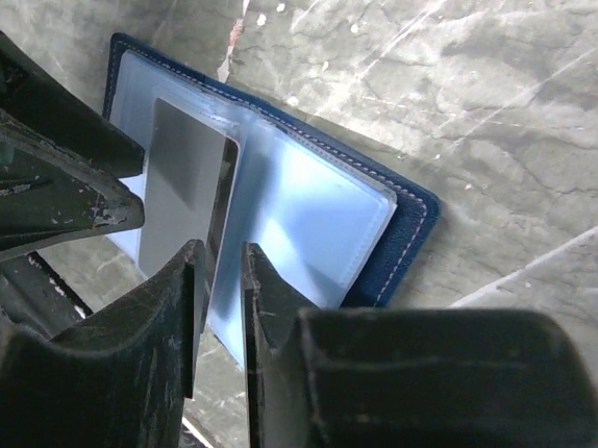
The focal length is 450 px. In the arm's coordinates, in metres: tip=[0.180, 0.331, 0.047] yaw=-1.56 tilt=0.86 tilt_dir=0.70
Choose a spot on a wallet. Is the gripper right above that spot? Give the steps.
Wallet: at (251, 179)
Going straight down, the gripper lands at: (272, 229)
Error right in the picture ≈ -0.011 m
Error up in the picture ≈ 0.017 m
Picture right, in the arm's axes = (cos(yaw), sin(yaw)) = (cos(-1.56), sin(-1.56)) = (0.011, -1.000)
Picture up, in the arm's axes = (-sin(yaw), cos(yaw)) = (1.000, 0.011)
Move = error right × picture right + error up × picture up = -0.011 × (0.011, -1.000) + 0.017 × (1.000, 0.011) = (0.017, 0.011) m
Goal = tip + move = (0.180, 0.331) + (0.017, 0.011) = (0.197, 0.342) m
Length of the move = √(0.017² + 0.011²) = 0.02025 m
Lined up (within 0.02 m)? 0.02025 ≥ 0.02, so no
